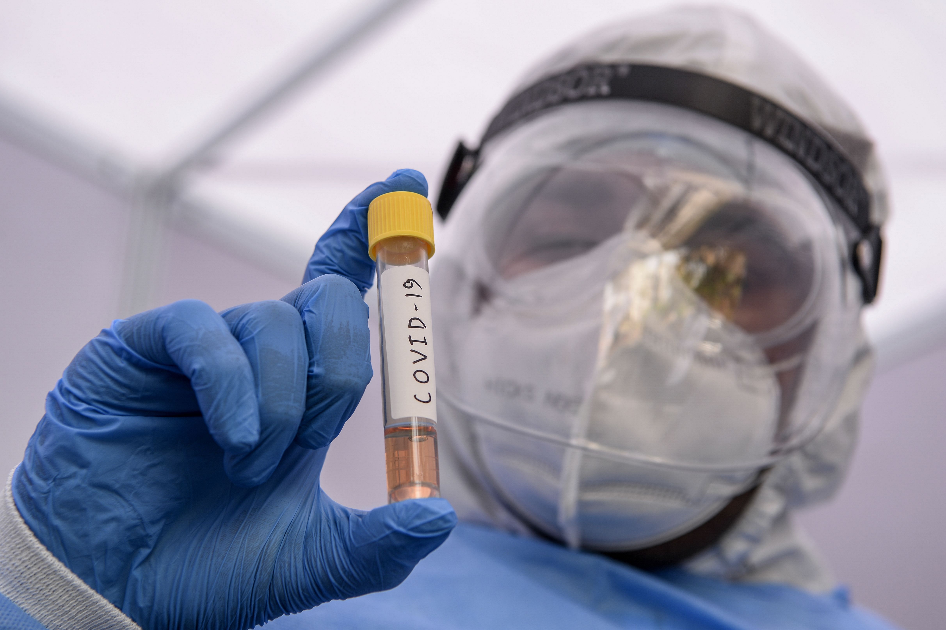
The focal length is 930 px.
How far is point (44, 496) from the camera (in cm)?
25.8
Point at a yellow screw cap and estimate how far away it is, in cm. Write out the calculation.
Pixel: (400, 219)
Opposite edges: (368, 221), (432, 217)
Apparent size = sqrt((432 - 368)**2 + (221 - 217)**2) = 64 px
Actual size ~ 1.9 cm
Depth = focal length * actual size / apparent size = 930 * 1.9 / 64 = 27.6 cm
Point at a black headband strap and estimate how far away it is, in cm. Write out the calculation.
Pixel: (709, 105)
Opposite edges: (513, 97), (857, 173)
Apparent size = sqrt((857 - 513)**2 + (173 - 97)**2) = 352 px
Actual size ~ 16.3 cm
Depth = focal length * actual size / apparent size = 930 * 16.3 / 352 = 43.1 cm
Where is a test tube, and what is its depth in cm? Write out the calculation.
Pixel: (405, 342)
Opposite edges: (396, 192), (413, 498)
Apparent size = sqrt((413 - 396)**2 + (498 - 192)**2) = 306 px
Actual size ~ 8.8 cm
Depth = focal length * actual size / apparent size = 930 * 8.8 / 306 = 26.7 cm
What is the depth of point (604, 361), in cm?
39.4
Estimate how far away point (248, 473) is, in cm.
25.4
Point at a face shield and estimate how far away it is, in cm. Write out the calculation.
Pixel: (637, 317)
Opposite edges: (546, 533), (720, 125)
Apparent size = sqrt((720 - 546)**2 + (533 - 125)**2) = 444 px
Actual size ~ 20.3 cm
Depth = focal length * actual size / apparent size = 930 * 20.3 / 444 = 42.5 cm
